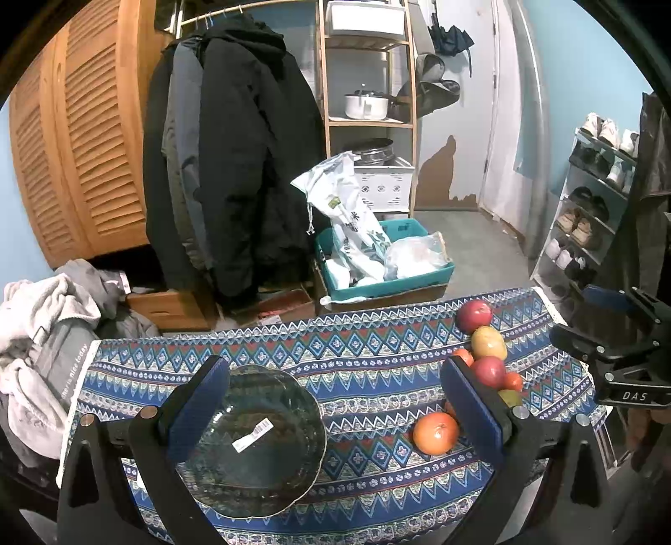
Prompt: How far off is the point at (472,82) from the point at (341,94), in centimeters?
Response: 111.2

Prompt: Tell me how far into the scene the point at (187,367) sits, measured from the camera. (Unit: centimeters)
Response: 42.1

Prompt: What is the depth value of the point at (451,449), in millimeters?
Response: 302

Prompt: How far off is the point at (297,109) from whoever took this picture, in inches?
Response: 24.7

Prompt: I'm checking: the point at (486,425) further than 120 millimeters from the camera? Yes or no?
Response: No

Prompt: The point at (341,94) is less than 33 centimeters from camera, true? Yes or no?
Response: No

